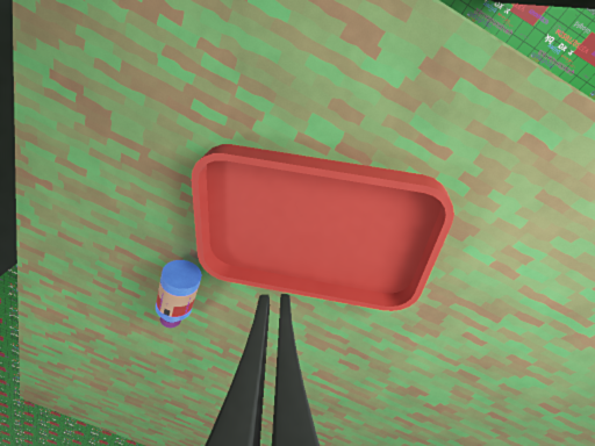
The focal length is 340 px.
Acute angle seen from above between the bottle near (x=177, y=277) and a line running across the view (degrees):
69°
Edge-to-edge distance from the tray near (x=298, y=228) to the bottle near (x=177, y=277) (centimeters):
2.2 centimetres
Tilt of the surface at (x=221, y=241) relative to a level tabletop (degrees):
0°
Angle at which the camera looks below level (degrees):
55°
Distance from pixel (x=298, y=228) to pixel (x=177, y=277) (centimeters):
17.1 centimetres
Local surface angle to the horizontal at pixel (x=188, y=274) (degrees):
90°
